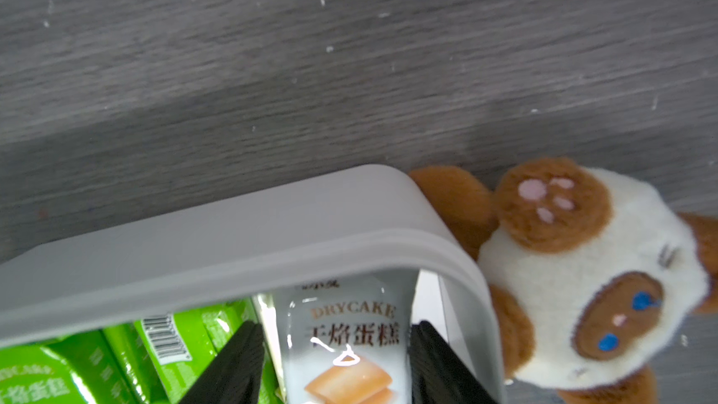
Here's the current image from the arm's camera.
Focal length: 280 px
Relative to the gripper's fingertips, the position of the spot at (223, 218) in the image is higher.
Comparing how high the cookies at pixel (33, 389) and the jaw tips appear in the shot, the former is lower.
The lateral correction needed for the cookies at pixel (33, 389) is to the left.
